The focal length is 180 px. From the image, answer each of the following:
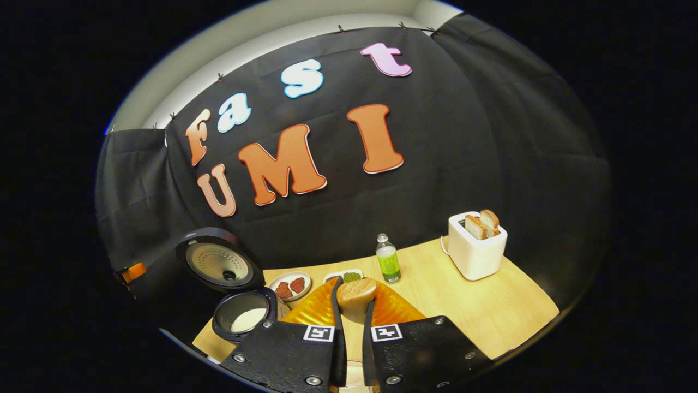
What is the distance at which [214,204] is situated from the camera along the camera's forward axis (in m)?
0.82

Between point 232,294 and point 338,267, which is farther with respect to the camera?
point 338,267

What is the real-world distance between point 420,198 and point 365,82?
61.4 centimetres

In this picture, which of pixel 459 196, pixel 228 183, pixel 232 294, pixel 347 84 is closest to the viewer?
pixel 232 294

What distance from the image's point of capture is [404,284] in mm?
494

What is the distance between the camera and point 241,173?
72.4 centimetres

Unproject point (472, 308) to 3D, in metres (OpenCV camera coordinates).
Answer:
(0.313, 0.312, 0.276)

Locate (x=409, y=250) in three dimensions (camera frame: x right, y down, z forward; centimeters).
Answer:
(26.0, 24.5, 70.1)

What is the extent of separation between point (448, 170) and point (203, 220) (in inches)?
57.00

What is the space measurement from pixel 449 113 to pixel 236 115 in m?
1.01

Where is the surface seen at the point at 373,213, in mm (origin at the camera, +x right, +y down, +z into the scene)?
(98, 60, 735)

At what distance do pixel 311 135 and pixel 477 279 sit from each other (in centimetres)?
84.0

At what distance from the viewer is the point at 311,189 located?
0.72 m

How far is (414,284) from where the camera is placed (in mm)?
478

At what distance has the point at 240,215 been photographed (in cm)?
80.5

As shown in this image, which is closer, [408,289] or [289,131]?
[408,289]

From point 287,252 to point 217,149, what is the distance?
745 millimetres

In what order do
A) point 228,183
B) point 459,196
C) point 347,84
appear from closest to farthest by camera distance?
point 347,84
point 459,196
point 228,183

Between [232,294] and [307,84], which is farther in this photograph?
[307,84]

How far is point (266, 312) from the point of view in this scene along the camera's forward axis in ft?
0.99

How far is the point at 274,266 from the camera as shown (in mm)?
884

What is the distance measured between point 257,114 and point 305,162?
0.38 meters

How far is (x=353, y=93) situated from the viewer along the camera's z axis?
1.949ft
